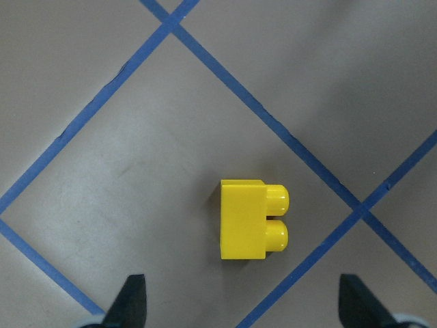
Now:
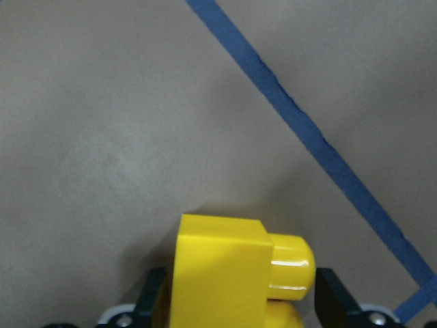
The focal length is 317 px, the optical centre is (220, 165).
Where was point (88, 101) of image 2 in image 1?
[169, 126]
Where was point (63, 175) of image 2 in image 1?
[159, 165]
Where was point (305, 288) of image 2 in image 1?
[284, 208]
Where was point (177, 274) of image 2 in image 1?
[223, 203]
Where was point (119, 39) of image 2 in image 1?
[182, 94]
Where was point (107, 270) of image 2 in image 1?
[184, 212]
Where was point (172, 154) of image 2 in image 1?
[213, 149]
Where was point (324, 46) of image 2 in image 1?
[286, 87]
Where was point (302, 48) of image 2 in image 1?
[274, 89]
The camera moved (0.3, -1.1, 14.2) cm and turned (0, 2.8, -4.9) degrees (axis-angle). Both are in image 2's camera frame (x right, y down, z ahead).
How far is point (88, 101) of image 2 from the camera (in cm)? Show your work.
Same point in image 1: (169, 126)
Lens distortion: small
With the camera's turn undone = (169, 126) rotated by (0, -2.8, 4.9) degrees = (157, 121)
Disparity in x = 157 - 88 = 69 px
Pixels from centre = 157 - 220 = -63 px
Depth = (focal length · move right - pixels from centre · move ahead) / disparity = (317 · 0.3 - (-63) · 14.2) / 69 = (95.1 - (-894.6)) / 69 = 989.7 / 69 = 14.3 cm
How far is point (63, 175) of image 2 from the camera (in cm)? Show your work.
Same point in image 1: (159, 165)
Lens distortion: small
With the camera's turn undone = (159, 165) rotated by (0, -2.8, 4.9) degrees = (143, 159)
Disparity in x = 143 - 63 = 80 px
Pixels from centre = 143 - 220 = -77 px
Depth = (focal length · move right - pixels from centre · move ahead) / disparity = (317 · 0.3 - (-77) · 14.2) / 80 = (95.1 - (-1093.4)) / 80 = 1188.5 / 80 = 14.9 cm
